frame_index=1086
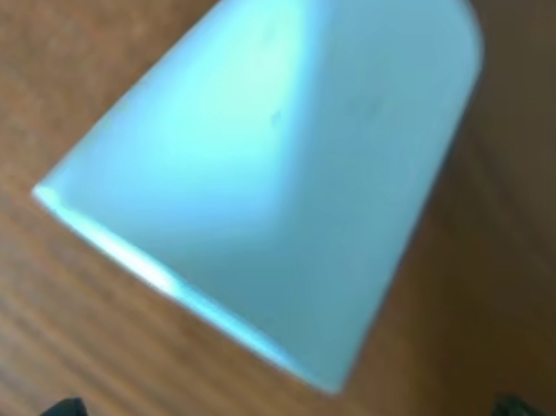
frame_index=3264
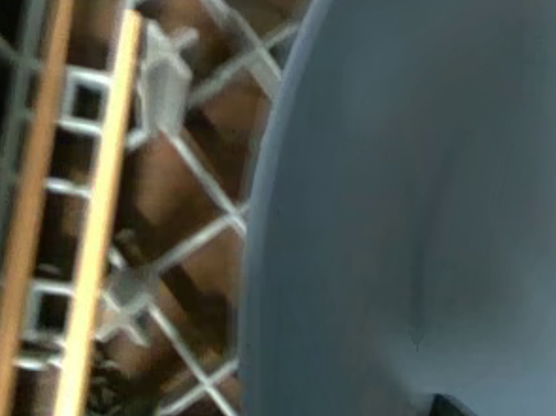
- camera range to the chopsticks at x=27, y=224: 18.6cm
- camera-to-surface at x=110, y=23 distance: 20.6cm
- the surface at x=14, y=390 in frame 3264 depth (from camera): 19.3cm
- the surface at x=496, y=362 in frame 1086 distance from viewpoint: 21.8cm
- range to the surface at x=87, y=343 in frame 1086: 16.6cm
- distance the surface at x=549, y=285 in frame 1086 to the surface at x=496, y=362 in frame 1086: 3.5cm
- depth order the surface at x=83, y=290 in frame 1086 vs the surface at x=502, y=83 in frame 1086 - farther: The surface at x=502, y=83 in frame 1086
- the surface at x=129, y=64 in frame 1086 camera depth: 16.4cm
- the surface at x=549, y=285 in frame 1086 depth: 22.3cm
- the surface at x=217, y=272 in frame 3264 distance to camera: 21.3cm
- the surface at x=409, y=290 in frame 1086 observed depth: 20.2cm
